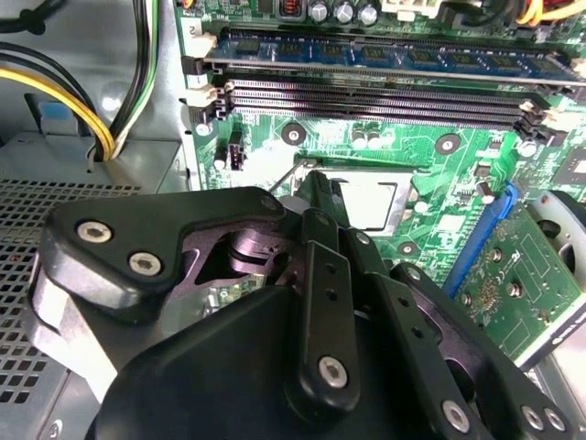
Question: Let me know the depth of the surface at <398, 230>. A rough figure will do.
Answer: About 22 centimeters from the camera.

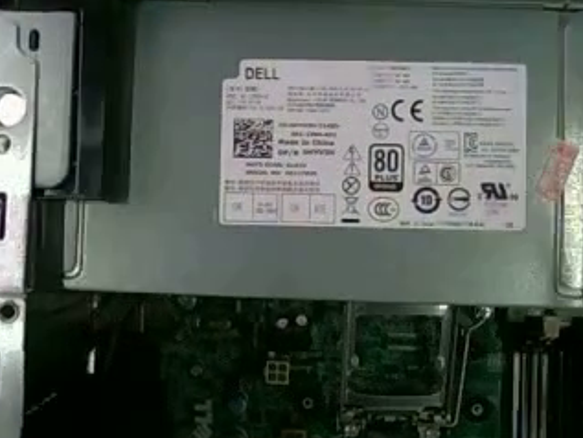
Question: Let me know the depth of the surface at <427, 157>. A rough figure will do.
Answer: About 19 centimeters from the camera.

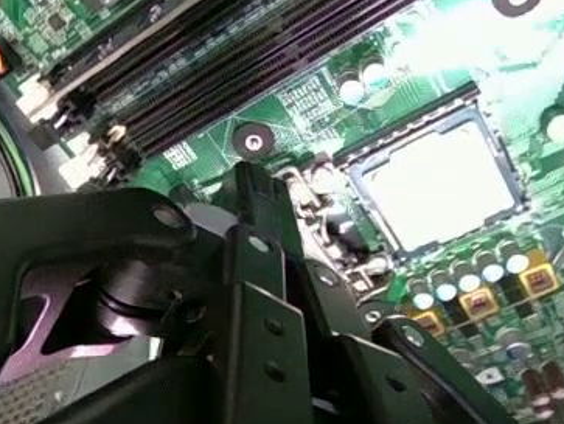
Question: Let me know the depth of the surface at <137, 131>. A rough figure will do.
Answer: About 17 centimeters from the camera.

